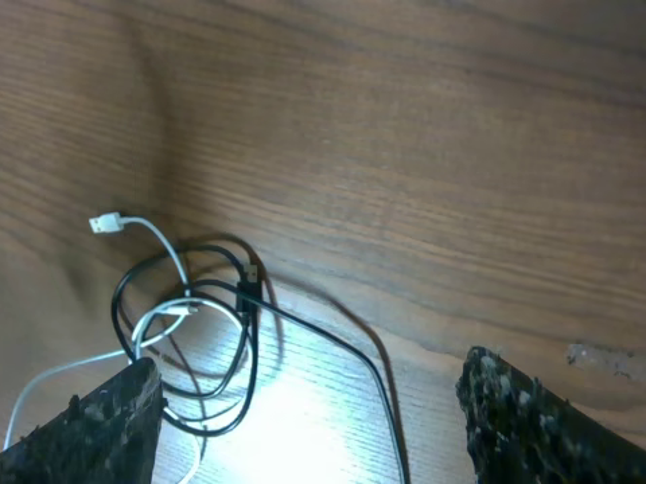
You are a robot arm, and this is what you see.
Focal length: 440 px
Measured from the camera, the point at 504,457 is 8cm away.
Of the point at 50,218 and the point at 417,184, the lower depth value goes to the point at 417,184.
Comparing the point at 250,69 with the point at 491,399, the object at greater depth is the point at 250,69.
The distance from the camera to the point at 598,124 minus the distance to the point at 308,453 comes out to -5cm.
